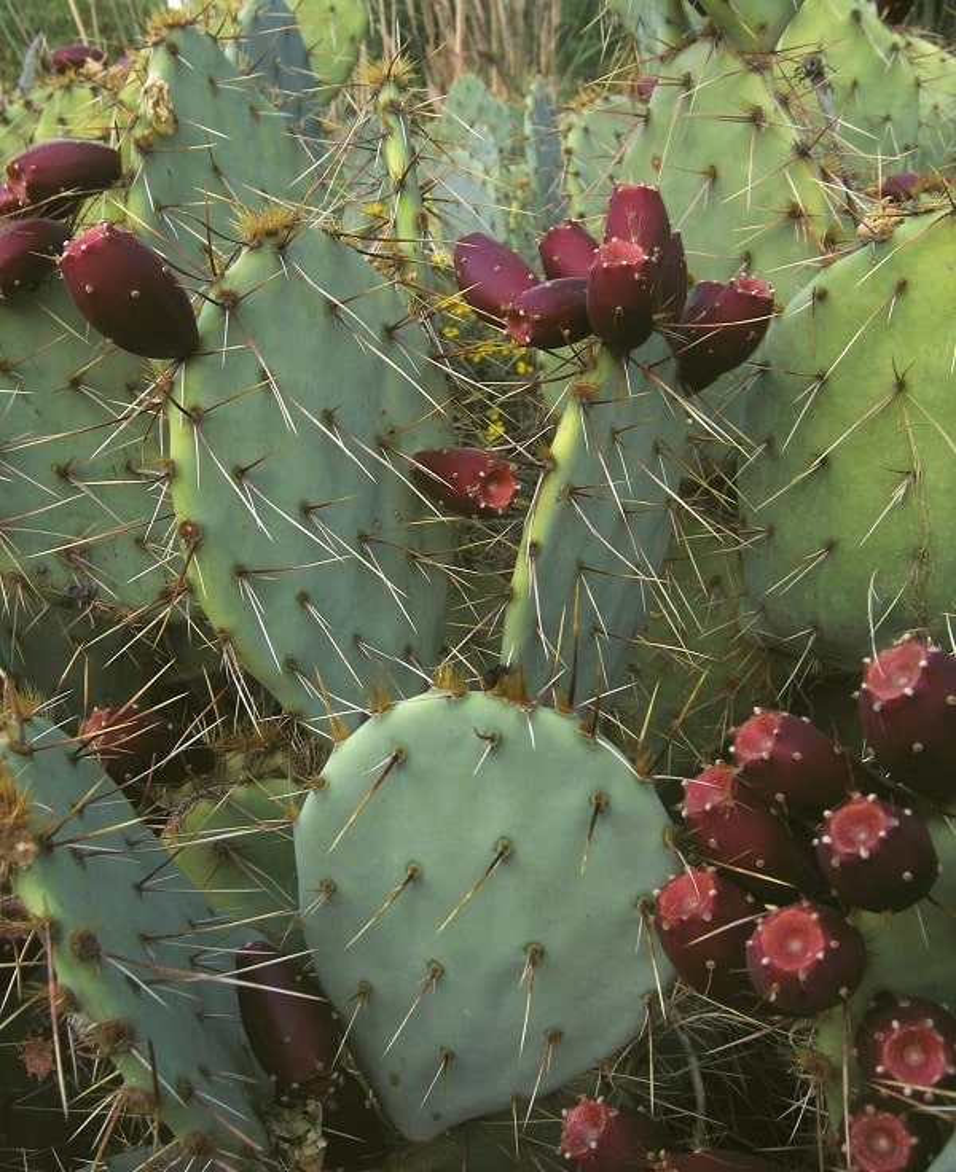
- How far into the scene is the ripe fruit cluster @ [617, 289], counting from the camera? Answer in centimeters. Digits only.
= 82.5
- Compute the depth of point [376, 941] in camera coordinates. Answer in centimeters. Digits only.
= 79.4
- Q: distance between the prickly pear cactus @ [313, 473] and point [376, 941]? Answer in centimeters. Digits only.
= 20.3
- I'd like the distance from the camera to the reddish-brown fruit @ [287, 1023]. Answer in centimeters. Digits only.
= 79.8
- What distance is the prickly pear cactus @ [313, 473] from the camera at? Answer in centimeters. Digits only.
= 89.8
- Distance of point [446, 984] from the lens? Answer in centimeters. Digits only.
= 78.9
- Depth estimate for point [604, 332], please. Answer in centimeters. Digits only.
= 84.2
